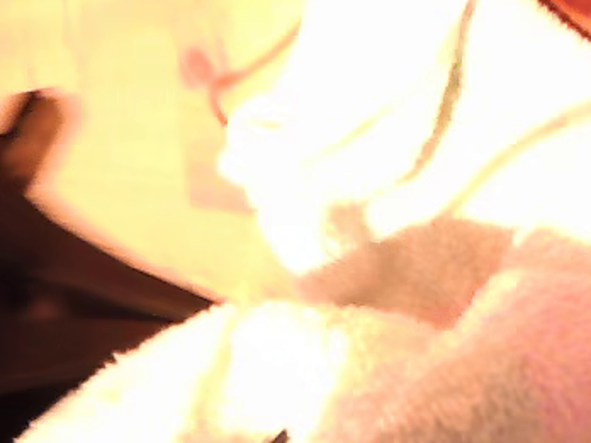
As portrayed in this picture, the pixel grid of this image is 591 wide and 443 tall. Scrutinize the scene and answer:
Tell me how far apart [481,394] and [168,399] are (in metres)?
0.066

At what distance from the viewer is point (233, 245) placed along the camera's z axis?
30.8 cm

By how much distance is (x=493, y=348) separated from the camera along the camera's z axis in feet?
0.394

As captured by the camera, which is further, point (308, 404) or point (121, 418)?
point (121, 418)

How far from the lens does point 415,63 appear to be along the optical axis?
0.659ft

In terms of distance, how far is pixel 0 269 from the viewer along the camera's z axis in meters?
0.184

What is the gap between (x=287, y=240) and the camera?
239 millimetres

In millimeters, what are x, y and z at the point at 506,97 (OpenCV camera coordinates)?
(49, -29, 183)

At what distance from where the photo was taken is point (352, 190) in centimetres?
22.1

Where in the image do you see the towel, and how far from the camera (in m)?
(469, 213), 0.190 m

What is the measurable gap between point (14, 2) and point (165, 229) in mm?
171

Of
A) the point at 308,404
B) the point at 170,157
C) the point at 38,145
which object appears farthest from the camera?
the point at 170,157

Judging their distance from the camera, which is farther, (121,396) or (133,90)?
(133,90)

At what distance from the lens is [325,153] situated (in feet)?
0.753

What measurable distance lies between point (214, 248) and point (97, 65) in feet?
0.373

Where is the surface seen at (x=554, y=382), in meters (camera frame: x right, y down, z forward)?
(0.041, 0.026, 0.121)

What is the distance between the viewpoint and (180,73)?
1.031 feet

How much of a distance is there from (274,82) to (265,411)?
0.154 m
